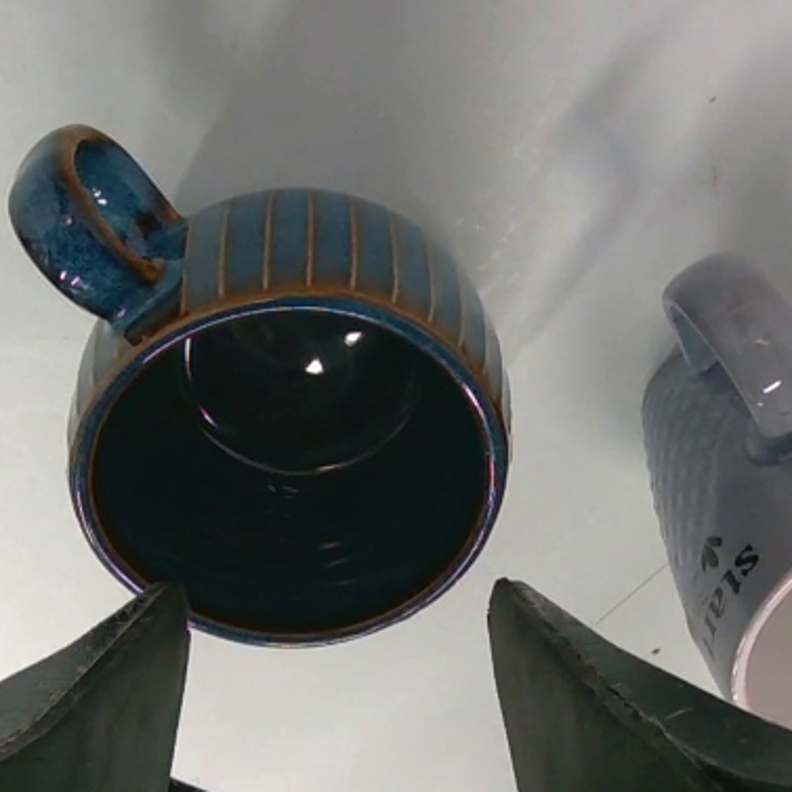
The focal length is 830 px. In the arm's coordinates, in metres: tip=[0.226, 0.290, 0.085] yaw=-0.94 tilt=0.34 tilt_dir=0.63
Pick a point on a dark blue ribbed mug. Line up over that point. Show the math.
Dark blue ribbed mug: pixel (295, 417)
Spot straight below the gripper: (330, 434)
Gap right in the picture ≈ -0.008 m
Gap up in the picture ≈ 0.004 m
Picture right, in the arm's axes = (cos(yaw), sin(yaw)) = (cos(-0.94), sin(-0.94)) = (0.590, -0.808)
Picture up, in the arm's axes = (-sin(yaw), cos(yaw)) = (0.808, 0.590)
Move = gap right * picture right + gap up * picture up = -0.008 * (0.590, -0.808) + 0.004 * (0.808, 0.590) = (-0.001, 0.009) m
New position = tip + move = (0.226, 0.290) + (-0.001, 0.009) = (0.225, 0.299) m
Length of the move = sqrt((-0.001)^2 + 0.009^2) = 0.009 m
Lined up before the move (within 0.02 m)? 0.009 < 0.02, so yes
